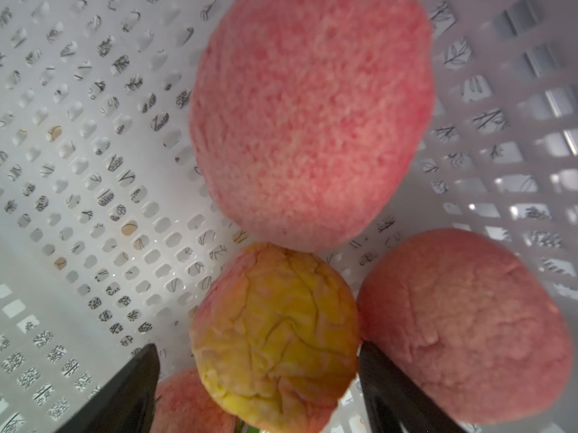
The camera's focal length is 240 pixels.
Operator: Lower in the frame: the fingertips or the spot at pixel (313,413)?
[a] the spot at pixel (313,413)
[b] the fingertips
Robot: a
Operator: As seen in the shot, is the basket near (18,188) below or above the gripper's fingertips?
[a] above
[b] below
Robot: a
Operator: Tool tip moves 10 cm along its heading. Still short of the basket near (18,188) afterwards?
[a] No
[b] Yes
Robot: a
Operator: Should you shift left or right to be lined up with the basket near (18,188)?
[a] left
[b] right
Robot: a
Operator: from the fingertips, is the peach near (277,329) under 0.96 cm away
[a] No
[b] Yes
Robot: a
